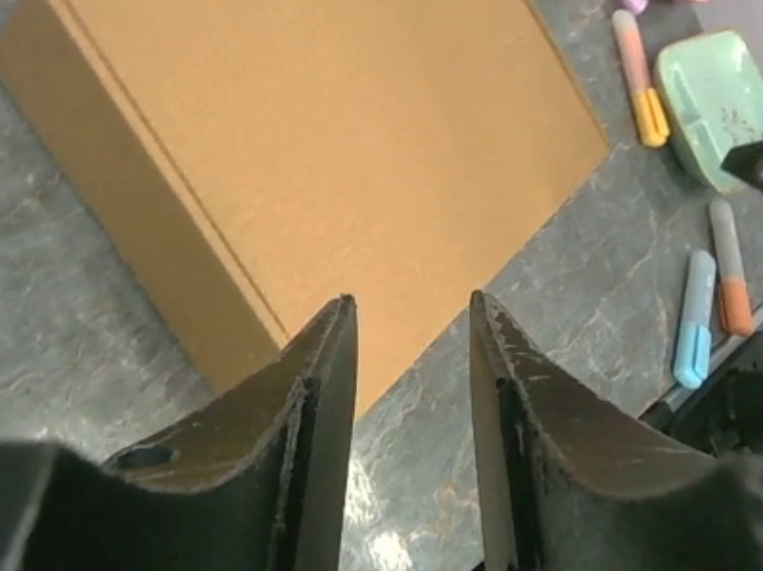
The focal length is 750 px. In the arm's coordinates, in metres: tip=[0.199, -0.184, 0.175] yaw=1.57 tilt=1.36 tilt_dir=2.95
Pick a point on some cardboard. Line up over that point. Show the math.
Cardboard: pixel (307, 106)
Where the gripper would land: (103, 416)
Offset right in the picture ≈ 0.038 m
Offset up in the picture ≈ 0.114 m
Picture right, in the arm's axes = (cos(yaw), sin(yaw)) = (cos(1.57), sin(1.57)) = (0.001, 1.000)
Picture up, in the arm's axes = (-sin(yaw), cos(yaw)) = (-1.000, 0.001)
Move = offset right × picture right + offset up × picture up = 0.038 × (0.001, 1.000) + 0.114 × (-1.000, 0.001) = (-0.114, 0.038) m
New position = tip + move = (0.199, -0.184) + (-0.114, 0.038) = (0.085, -0.146) m
Distance to move = √((-0.114)² + 0.038²) = 0.120 m
Lined up already (within 0.02 m)? 0.120 ≥ 0.02, so no
